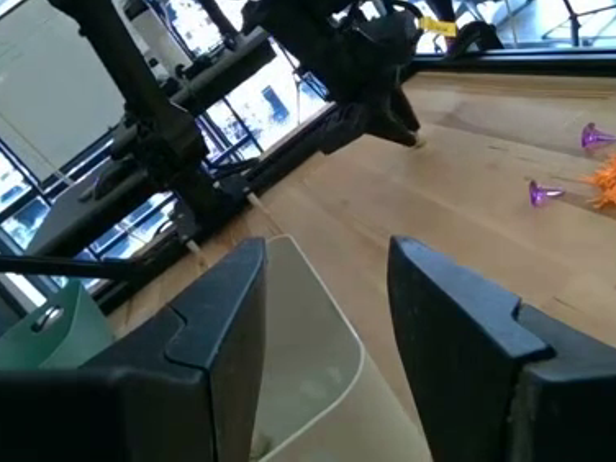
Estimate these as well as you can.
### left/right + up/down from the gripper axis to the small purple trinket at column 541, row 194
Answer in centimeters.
17.8 centimeters right / 9.9 centimeters down.

